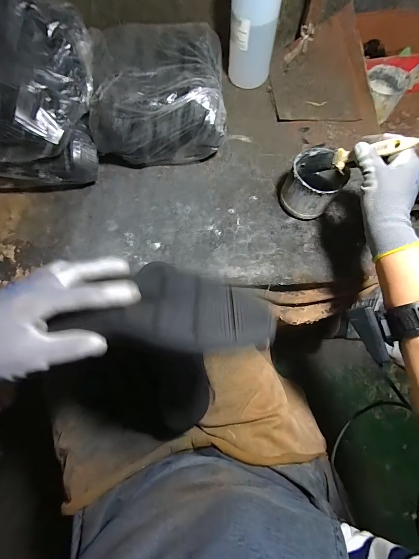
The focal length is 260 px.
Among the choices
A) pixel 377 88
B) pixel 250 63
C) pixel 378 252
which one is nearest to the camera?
pixel 378 252

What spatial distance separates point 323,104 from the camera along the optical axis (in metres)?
0.573

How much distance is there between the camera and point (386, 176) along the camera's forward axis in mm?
318

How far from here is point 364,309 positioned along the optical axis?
1.098ft

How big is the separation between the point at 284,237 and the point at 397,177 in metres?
0.196

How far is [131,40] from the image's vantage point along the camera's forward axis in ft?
1.577

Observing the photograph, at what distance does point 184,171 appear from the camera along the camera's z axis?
1.760 feet

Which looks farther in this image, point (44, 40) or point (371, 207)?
point (44, 40)

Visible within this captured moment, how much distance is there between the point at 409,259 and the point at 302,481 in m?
0.330

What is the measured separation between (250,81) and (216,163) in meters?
0.210

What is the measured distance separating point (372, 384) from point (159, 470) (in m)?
0.829

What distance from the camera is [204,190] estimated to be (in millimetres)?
519

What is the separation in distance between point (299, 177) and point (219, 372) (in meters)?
0.346

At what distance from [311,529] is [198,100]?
55.9cm

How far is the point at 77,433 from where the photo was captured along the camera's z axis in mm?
431

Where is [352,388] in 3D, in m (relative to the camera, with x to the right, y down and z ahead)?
(0.509, 0.386, 0.927)

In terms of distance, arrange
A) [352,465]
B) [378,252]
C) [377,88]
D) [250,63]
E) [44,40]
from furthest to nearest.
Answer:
1. [352,465]
2. [377,88]
3. [250,63]
4. [44,40]
5. [378,252]

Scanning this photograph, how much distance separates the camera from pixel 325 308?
0.503 meters

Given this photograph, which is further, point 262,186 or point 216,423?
point 262,186

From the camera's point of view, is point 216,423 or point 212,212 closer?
point 216,423

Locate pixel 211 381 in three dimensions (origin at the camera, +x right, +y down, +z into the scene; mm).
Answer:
(4, 171, 438)

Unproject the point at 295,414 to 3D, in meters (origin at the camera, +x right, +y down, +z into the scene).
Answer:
(0.178, 0.281, 0.542)

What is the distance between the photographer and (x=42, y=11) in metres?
0.424
